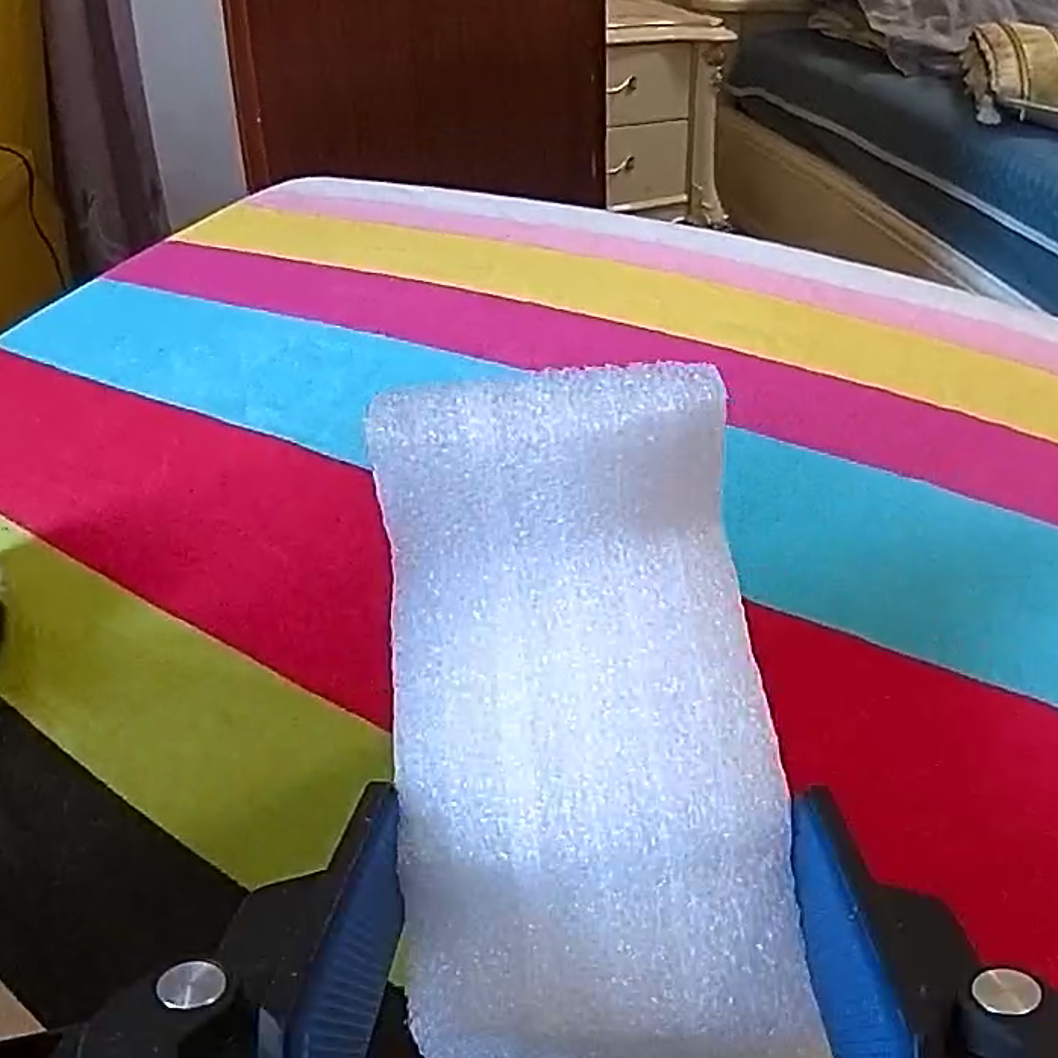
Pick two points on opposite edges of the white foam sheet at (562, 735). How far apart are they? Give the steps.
Actual size: about 5.2 cm
Endpoints: (395, 754), (767, 712)
Apparent size = sqrt((767 - 395)^2 + (754 - 712)^2) = 374 px
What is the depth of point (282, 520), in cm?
23.2
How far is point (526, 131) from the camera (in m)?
0.636
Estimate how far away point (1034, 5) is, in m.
1.223
